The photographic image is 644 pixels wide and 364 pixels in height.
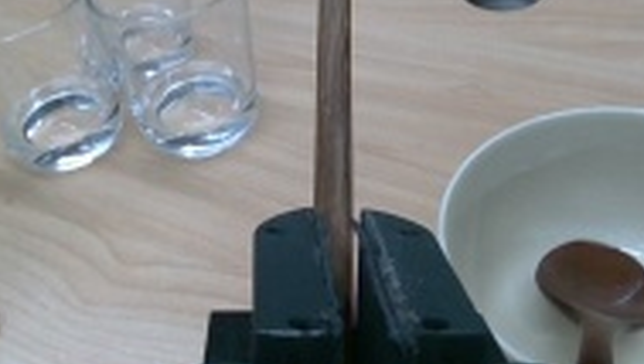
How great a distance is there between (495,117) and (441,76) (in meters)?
0.043

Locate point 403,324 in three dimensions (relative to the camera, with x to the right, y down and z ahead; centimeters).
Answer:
(0.8, 1.5, 7.7)

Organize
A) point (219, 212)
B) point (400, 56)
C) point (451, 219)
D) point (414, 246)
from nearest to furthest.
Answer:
point (414, 246) → point (451, 219) → point (219, 212) → point (400, 56)

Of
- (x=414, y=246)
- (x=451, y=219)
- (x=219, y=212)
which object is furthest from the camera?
(x=219, y=212)

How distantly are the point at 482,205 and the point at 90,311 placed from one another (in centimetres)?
17.0

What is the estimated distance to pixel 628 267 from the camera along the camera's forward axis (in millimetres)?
277

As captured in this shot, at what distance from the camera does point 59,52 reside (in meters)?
0.337

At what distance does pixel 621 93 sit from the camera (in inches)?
14.99

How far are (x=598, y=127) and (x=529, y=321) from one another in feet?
0.245

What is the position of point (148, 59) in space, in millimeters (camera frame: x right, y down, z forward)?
(-78, -55, 331)

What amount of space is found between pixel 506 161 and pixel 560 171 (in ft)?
0.082

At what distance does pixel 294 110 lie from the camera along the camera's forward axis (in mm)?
394

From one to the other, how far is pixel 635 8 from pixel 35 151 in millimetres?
335

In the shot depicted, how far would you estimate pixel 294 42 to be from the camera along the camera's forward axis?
0.438m

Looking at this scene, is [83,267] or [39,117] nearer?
[83,267]

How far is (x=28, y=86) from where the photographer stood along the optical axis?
0.341 m

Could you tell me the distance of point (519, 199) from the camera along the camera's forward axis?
27.7 centimetres

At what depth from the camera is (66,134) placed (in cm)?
36.7

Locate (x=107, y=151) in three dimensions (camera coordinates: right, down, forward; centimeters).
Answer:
(-11.3, -1.6, 38.6)

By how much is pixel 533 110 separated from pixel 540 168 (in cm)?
11.0

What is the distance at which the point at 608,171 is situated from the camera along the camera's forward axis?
0.913 feet

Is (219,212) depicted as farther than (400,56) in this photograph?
No
